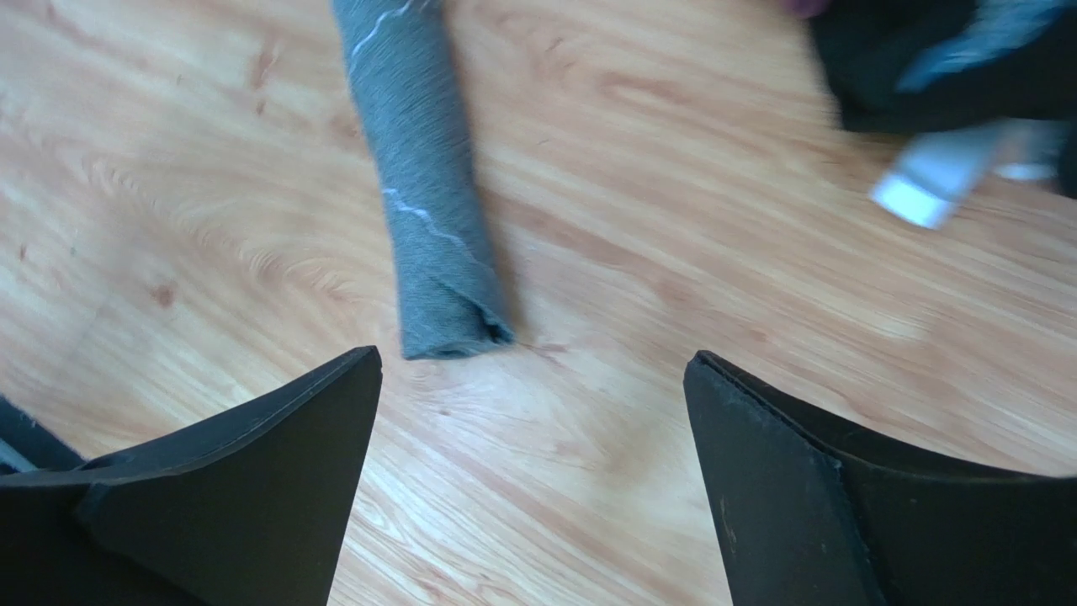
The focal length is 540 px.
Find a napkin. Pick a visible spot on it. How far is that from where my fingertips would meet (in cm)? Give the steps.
Where the fingertips would meet: at (529, 363), depth ≈ 14.9 cm
Napkin: at (423, 189), depth ≈ 30.7 cm
Ahead = object depth - fingertip depth = 30.7 - 14.9 = 15.8 cm
Right of the fingertips ≈ -6.1 cm
Down from the fingertips ≈ -8.0 cm
Total distance = √(ahead² + right² + down²) = √(15.8² + (-6.1)² + (-8.0)²) = 18.7 cm
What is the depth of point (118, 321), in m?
0.37
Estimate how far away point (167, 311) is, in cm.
35.9
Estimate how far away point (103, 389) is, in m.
0.36
